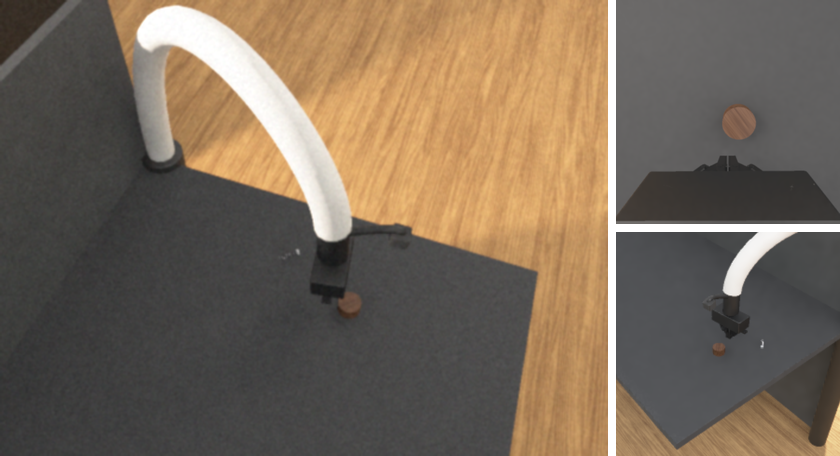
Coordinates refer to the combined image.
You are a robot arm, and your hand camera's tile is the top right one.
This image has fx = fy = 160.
farther one between the surface at x=760, y=142 and the cylinder at x=738, y=122: the surface at x=760, y=142
depth of the surface at x=730, y=82: 8.4 inches
the surface at x=699, y=76 depth value: 8.4 inches
direct distance the surface at x=730, y=82–the cylinder at x=738, y=122: 2.1 inches
Euclidean the surface at x=760, y=45–the surface at x=760, y=142: 5.1 inches
the surface at x=667, y=3 observed depth: 7.7 inches
